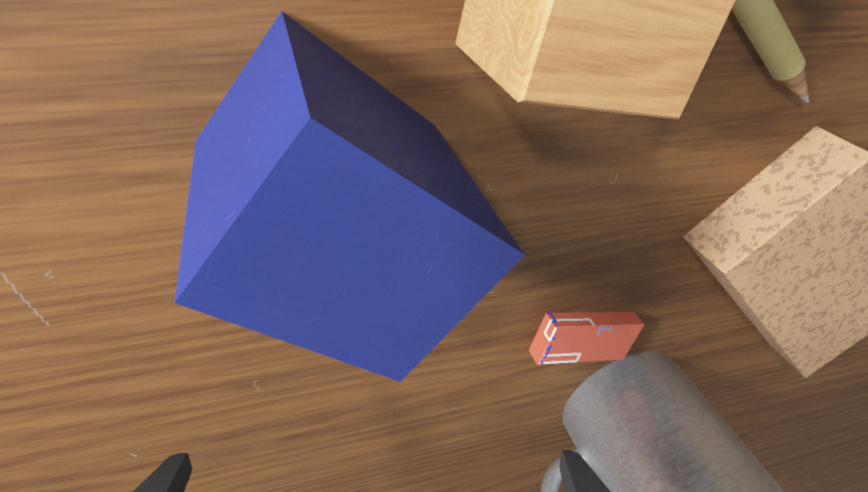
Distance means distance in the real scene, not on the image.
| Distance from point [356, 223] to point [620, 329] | 8 inches |
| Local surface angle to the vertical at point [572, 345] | 90 deg |
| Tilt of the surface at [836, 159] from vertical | 0 deg |
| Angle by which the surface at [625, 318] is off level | 90 deg |
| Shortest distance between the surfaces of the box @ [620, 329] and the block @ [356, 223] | 4 inches |
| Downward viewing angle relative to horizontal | 50 deg |
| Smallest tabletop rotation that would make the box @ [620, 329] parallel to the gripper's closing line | 14 deg |
